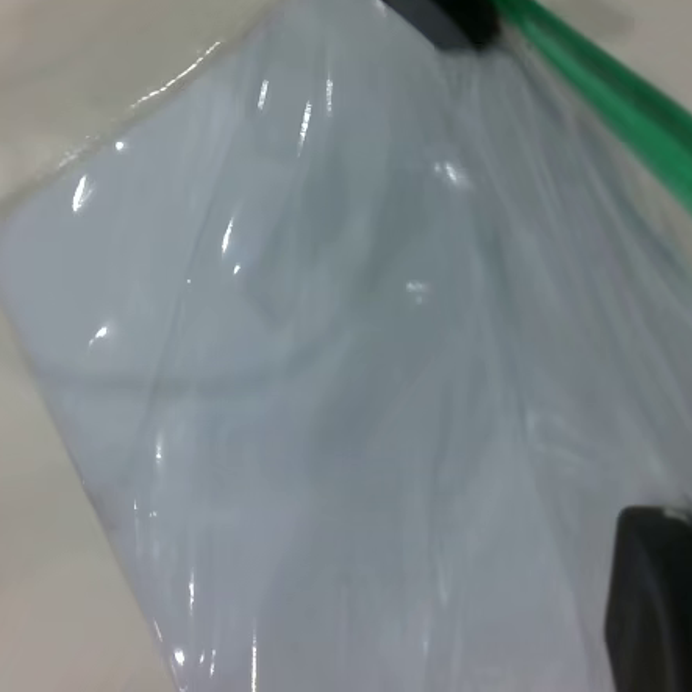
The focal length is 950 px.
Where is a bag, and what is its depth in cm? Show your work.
Location: (349, 381)
Endpoints: (93, 506), (668, 238)
Size in pixels = √((668 − 93)² + (506 − 238)²) = 634 px
True size ≈ 19.0 cm
Depth = focal length × true size ÷ size in pixels = 950 × 19.0 ÷ 634 = 28.5 cm
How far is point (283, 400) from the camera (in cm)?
28.8
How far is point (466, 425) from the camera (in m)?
0.27
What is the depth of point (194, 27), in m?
0.36
